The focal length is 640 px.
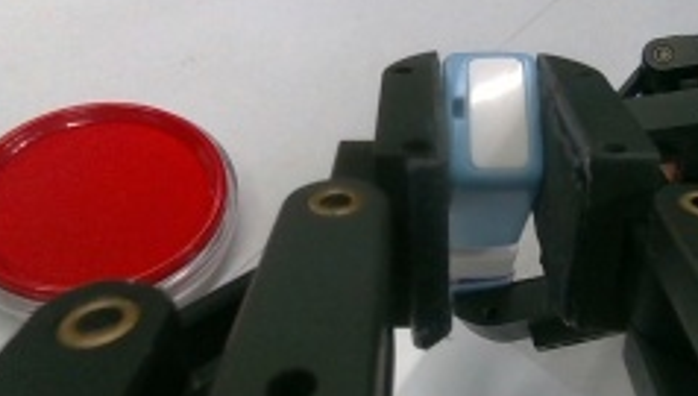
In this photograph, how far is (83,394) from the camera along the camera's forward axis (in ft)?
0.190

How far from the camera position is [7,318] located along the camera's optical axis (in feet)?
0.643

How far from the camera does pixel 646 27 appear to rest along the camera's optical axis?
32.7cm

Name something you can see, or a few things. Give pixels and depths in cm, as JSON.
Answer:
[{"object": "small blue stamp", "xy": [491, 162], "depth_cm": 10.2}]

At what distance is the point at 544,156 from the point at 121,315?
65mm

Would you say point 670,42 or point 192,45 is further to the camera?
point 192,45

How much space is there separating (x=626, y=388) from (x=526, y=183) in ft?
0.420

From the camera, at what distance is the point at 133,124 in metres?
0.228

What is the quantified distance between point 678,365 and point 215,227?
0.503ft

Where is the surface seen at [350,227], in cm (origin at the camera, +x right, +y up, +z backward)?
(0.0, -0.3, -7.6)

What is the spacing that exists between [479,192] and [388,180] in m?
0.024

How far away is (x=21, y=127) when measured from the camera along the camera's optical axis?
21.7 cm

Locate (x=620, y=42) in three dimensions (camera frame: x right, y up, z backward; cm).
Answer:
(14.2, 8.2, -31.5)

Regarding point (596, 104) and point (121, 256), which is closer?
point (596, 104)

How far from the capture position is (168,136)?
0.743 ft

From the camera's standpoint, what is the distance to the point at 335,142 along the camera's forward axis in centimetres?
24.9

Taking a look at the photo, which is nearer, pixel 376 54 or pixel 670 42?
pixel 670 42

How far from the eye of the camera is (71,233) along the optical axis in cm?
19.9
